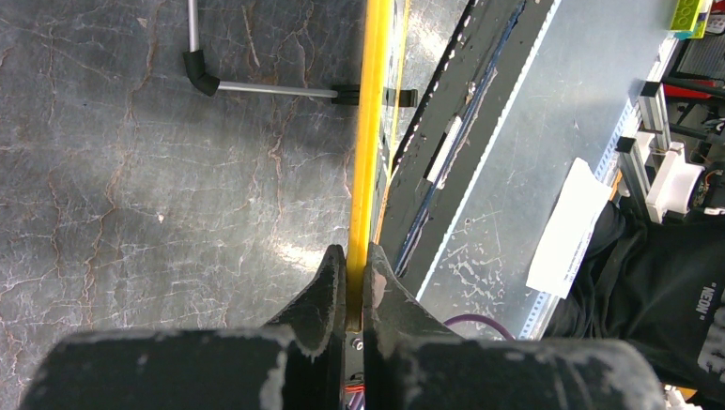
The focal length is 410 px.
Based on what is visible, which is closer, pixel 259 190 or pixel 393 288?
pixel 393 288

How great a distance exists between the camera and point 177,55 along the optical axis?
21.7 centimetres

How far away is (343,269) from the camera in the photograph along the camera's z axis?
0.119 meters

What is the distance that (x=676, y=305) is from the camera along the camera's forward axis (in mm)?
916

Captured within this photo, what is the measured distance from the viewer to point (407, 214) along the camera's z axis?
1.279ft

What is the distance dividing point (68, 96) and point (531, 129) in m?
0.466

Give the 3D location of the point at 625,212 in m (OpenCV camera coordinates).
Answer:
(0.661, 0.019, 1.015)

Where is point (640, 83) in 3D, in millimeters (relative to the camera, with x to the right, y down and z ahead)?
(495, -218, 719)

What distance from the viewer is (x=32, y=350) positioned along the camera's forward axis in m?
0.213

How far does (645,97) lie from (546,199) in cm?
34.0

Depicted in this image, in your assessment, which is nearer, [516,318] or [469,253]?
[469,253]

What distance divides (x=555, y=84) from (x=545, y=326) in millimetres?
473

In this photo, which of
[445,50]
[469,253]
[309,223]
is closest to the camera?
[309,223]

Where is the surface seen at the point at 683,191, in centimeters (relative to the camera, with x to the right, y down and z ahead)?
(69.7, -2.9, 87.8)

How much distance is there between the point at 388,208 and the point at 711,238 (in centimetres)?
96.5

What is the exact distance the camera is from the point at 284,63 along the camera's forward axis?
258 mm

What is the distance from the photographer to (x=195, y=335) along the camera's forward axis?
3.4 centimetres

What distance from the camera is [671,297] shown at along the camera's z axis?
0.927 m

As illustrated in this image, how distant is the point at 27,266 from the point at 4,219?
0.027 meters

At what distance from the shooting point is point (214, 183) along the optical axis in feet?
0.830

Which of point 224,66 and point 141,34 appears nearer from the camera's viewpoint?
point 141,34

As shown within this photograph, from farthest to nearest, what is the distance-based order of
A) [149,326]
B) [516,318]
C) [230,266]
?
1. [516,318]
2. [230,266]
3. [149,326]

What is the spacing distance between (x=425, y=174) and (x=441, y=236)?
8.2cm
